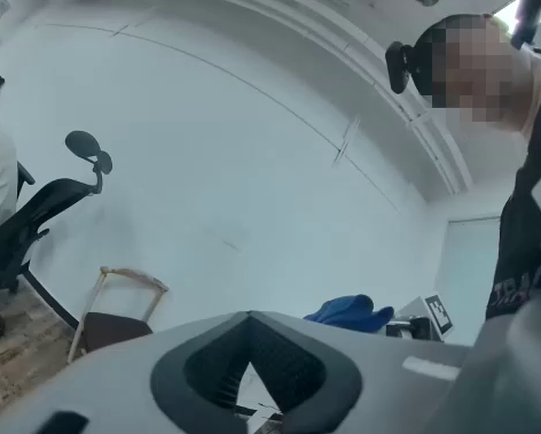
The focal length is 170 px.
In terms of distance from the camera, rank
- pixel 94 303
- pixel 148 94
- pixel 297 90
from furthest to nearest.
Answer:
pixel 297 90 > pixel 148 94 > pixel 94 303

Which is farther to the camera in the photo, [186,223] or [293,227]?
[293,227]

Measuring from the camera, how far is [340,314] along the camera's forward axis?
0.546 ft

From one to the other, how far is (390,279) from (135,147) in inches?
90.24

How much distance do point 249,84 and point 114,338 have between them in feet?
6.056

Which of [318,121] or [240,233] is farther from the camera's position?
[318,121]

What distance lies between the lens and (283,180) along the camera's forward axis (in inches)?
46.01

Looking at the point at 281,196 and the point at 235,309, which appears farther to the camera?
the point at 281,196

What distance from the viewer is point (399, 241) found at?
1530 millimetres

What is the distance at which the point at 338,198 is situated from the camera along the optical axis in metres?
1.310

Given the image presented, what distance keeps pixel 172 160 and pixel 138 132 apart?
0.336 meters

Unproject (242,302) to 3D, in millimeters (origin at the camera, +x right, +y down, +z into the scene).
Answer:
(-161, 523, 971)

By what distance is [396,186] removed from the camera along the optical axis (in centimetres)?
160.5

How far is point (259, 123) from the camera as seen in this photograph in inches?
46.23

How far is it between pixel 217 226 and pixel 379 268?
4.604 ft

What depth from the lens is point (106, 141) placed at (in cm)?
80.1

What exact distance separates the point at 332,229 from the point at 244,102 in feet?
3.704

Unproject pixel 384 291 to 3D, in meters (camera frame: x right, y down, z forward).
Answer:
(1.062, 0.648, 1.395)

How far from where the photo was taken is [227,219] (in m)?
1.009

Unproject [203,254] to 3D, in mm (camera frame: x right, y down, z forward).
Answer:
(-386, 216, 934)

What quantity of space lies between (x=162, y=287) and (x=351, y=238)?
1.349 metres

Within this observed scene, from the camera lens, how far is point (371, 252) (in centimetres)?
137.5

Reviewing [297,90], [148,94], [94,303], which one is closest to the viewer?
[94,303]
